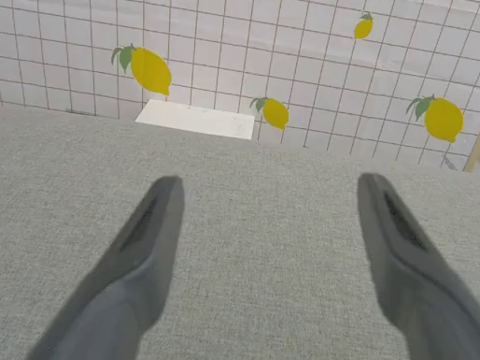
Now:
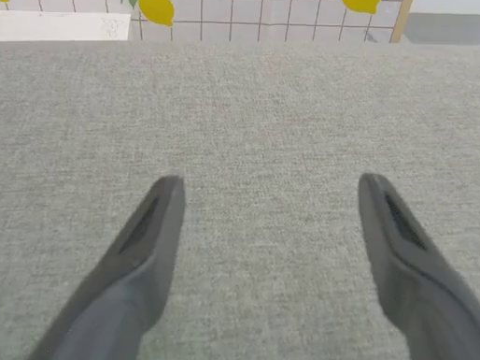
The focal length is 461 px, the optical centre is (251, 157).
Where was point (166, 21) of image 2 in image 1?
[281, 125]
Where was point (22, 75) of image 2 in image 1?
[243, 156]
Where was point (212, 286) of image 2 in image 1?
[355, 270]
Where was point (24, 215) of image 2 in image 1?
[263, 225]
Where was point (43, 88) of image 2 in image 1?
[256, 165]
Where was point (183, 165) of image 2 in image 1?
[336, 217]
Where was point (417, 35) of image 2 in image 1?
out of view
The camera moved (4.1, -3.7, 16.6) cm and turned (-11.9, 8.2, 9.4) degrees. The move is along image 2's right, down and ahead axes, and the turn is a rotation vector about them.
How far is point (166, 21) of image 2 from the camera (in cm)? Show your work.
In image 1: (281, 125)
Lens distortion: small
With the camera's turn undone = (281, 125) rotated by (11.9, -8.2, -9.4) degrees = (201, 27)
Shift in x = 201 − 166 = 35 px
Pixels from centre = 201 − 251 = -50 px
Depth = (focal length × move right − pixels from centre × move ahead) ÷ shift = (461 × 4.1 − (-50) × 16.6) ÷ 35 = (1890.1 − (-830)) ÷ 35 = 2720.1 ÷ 35 = 77.7 cm
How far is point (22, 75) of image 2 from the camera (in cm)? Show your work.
In image 1: (243, 156)
Lens distortion: small
With the camera's turn undone = (243, 156) rotated by (11.9, -8.2, -9.4) degrees = (167, 65)
Shift in x = 167 − 22 = 145 px
Pixels from centre = 167 − 251 = -84 px
Depth = (focal length × move right − pixels from centre × move ahead) ÷ shift = (461 × 4.1 − (-84) × 16.6) ÷ 145 = (1890.1 − (-1394.4)) ÷ 145 = 3284.5 ÷ 145 = 22.7 cm
